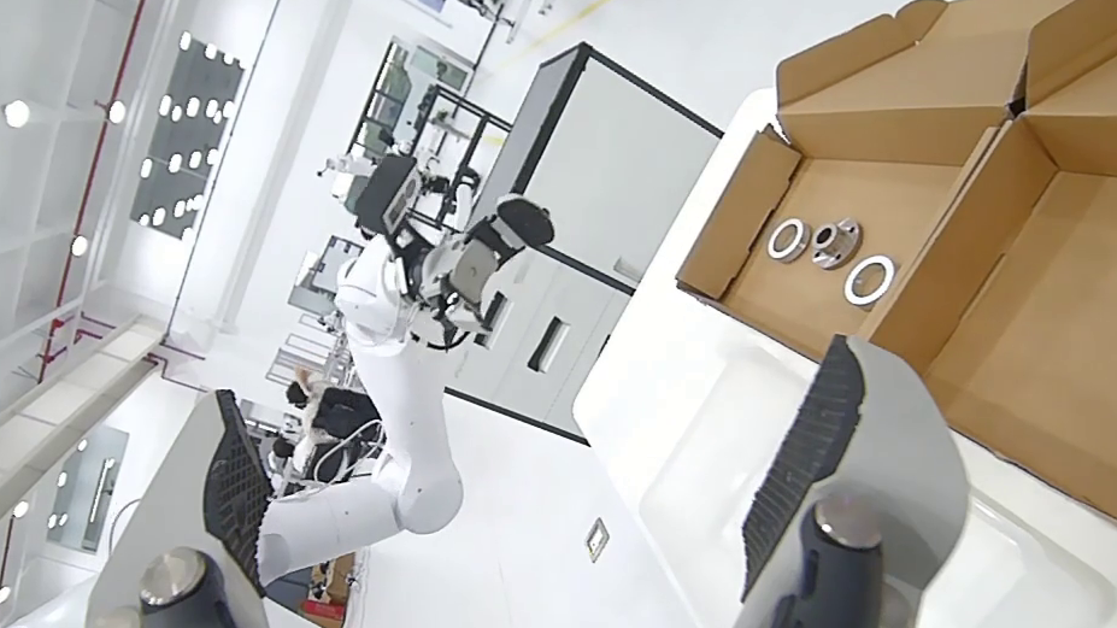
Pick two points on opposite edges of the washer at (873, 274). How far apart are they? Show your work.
Physical size ~ 5.4 cm
Edges: (847, 301), (889, 259)
Size in the image = sqrt((889 - 847)**2 + (301 - 259)**2) = 59 px
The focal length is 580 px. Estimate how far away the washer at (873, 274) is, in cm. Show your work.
Distance = focal length * physical size / size in the image = 580 * 5.4 / 59 = 53.1 cm
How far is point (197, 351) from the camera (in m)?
5.909
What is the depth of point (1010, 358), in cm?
39.4
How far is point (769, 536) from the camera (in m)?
0.087
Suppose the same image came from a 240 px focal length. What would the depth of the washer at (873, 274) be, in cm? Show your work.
Distance = focal length * physical size / size in the image = 240 * 5.4 / 59 = 22.0 cm
